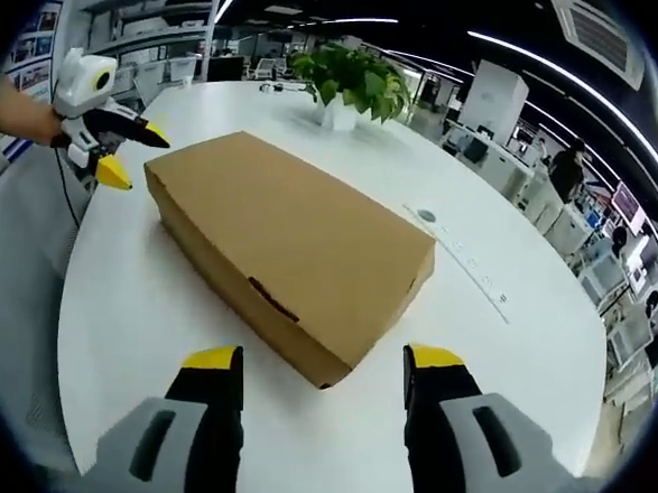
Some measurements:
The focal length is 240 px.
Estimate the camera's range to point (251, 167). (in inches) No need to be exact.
From the viewpoint of this photo, point (251, 167) is 9 in away.
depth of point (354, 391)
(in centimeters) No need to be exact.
In this image, the depth of point (354, 391) is roughly 18 cm.
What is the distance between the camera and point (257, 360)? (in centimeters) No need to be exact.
The estimated depth of point (257, 360) from the camera is 18 cm.
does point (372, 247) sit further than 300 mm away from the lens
No.
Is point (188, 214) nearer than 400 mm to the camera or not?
Yes.
